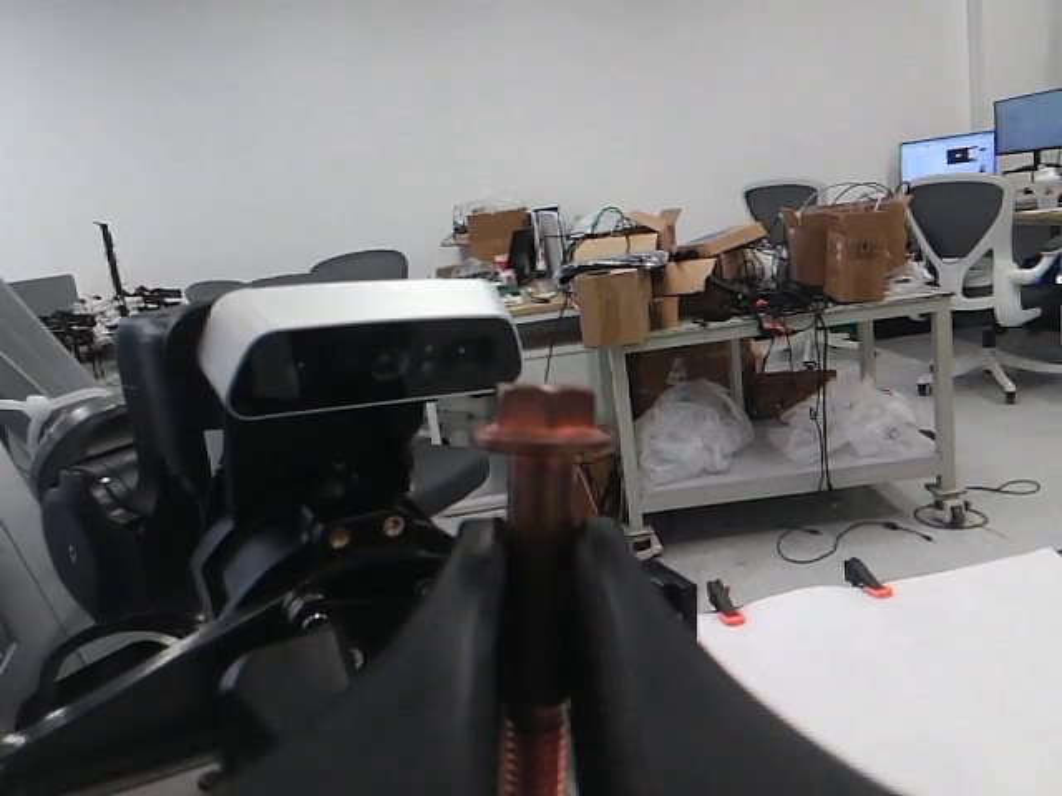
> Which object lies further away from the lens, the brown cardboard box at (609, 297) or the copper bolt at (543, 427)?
the brown cardboard box
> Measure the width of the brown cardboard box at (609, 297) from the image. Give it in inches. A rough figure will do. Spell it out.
seven inches
